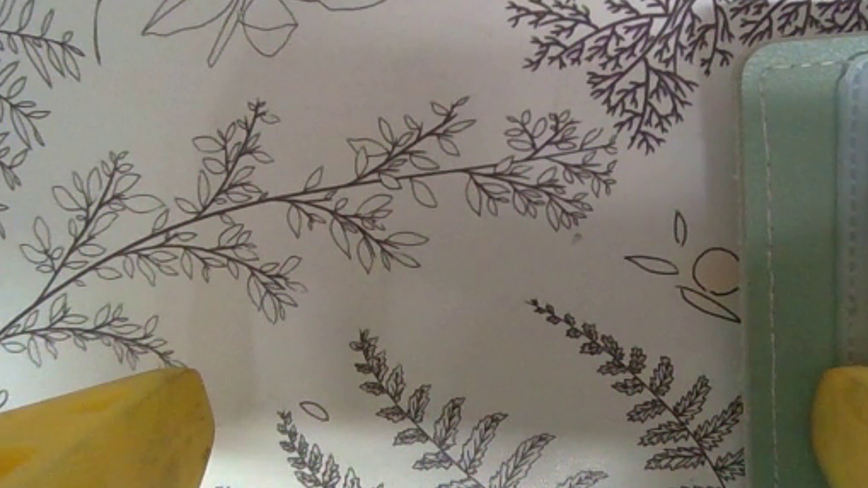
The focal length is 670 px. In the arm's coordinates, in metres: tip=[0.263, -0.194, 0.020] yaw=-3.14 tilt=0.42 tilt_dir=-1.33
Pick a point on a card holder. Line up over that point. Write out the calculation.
Card holder: pixel (792, 253)
Spot straight below the gripper: (542, 371)
Offset right in the image ~ 0.036 m
Offset up in the image ~ 0.019 m
Image right, in the arm's axes = (cos(yaw), sin(yaw)) = (cos(-3.14), sin(-3.14)) = (-1.000, -0.002)
Image up, in the arm's axes = (-sin(yaw), cos(yaw)) = (0.002, -1.000)
Move = offset right * image right + offset up * image up = 0.036 * (-1.000, -0.002) + 0.019 * (0.002, -1.000) = (-0.036, -0.019) m
New position = tip + move = (0.263, -0.194) + (-0.036, -0.019) = (0.227, -0.213) m
Length of the move = sqrt((-0.036)**2 + (-0.019)**2) = 0.041 m
Already lined up (within 0.02 m)? 0.041 >= 0.02, so no
